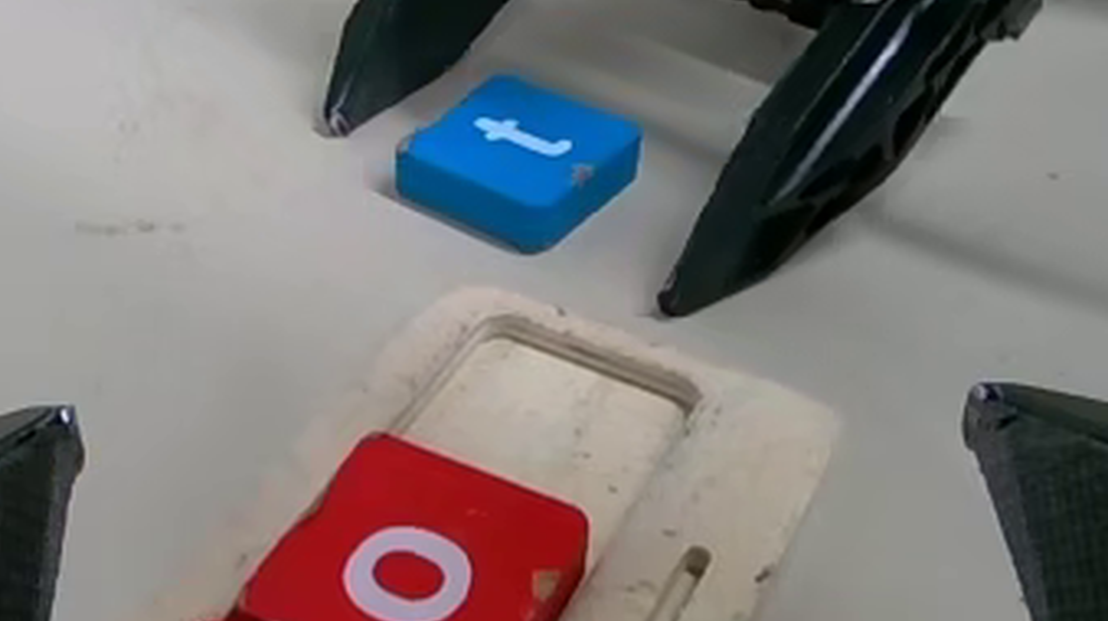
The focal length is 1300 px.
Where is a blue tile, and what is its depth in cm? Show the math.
Location: (521, 158)
Endpoints: (429, 127), (605, 198)
Span in the image = sqrt((605 - 429)^2 + (198 - 127)^2) = 190 px
Real span: about 3.2 cm
Depth = focal length * real span / span in the image = 1300 * 3.2 / 190 = 21.9 cm
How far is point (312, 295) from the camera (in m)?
0.199
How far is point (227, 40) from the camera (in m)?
0.254
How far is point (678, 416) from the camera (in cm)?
17.4
